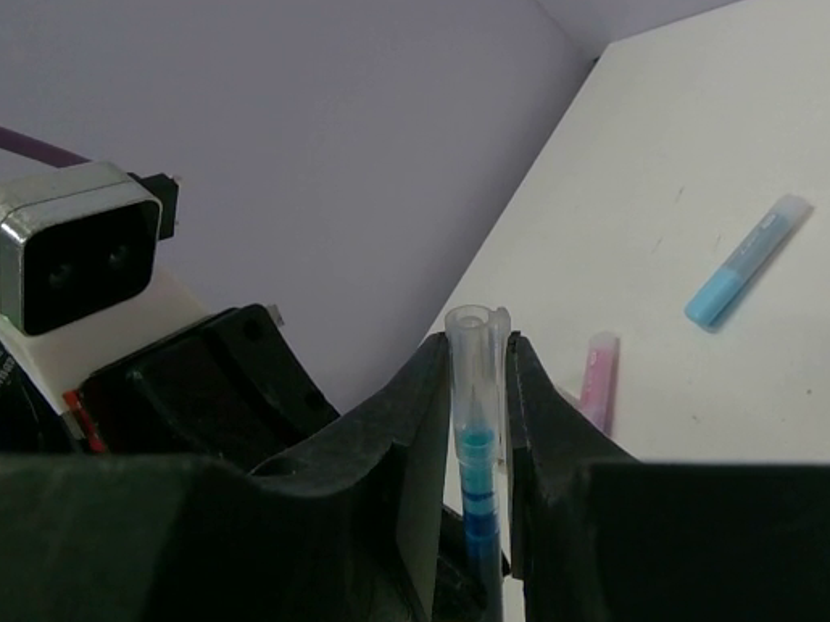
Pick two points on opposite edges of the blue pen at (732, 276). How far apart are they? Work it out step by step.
Physical size ≈ 11.9 cm
Edge pixels: (695, 322), (798, 197)
Apparent size = √((798 - 695)² + (322 - 197)²) = 162 px
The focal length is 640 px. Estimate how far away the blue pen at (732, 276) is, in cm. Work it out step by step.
Distance = focal length · physical size / apparent size = 640 · 11.9 / 162 = 47.0 cm
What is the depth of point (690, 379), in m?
0.450
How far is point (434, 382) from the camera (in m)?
0.111
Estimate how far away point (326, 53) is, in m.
0.756
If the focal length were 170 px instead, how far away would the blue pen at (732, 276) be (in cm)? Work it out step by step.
Distance = focal length · physical size / apparent size = 170 · 11.9 / 162 = 12.5 cm
